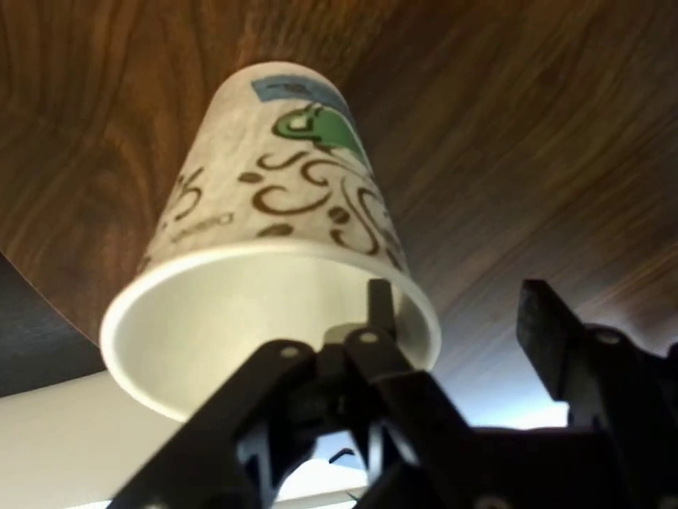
Compute the depth of the surface at (556, 158) in camera coordinates. Round it.
I'd say 0.23 m.
Identify whichever of the surface at (113, 454) and the cup at (279, 184) lies farther from the camera.
The surface at (113, 454), I'd say.
I'd like to know which is nearer the camera: the surface at (286, 39) or the surface at (143, 353).
It looks like the surface at (143, 353) is nearer.
how far the cup at (279, 184) from the surface at (441, 279)
Round it.
roughly 0.18 m
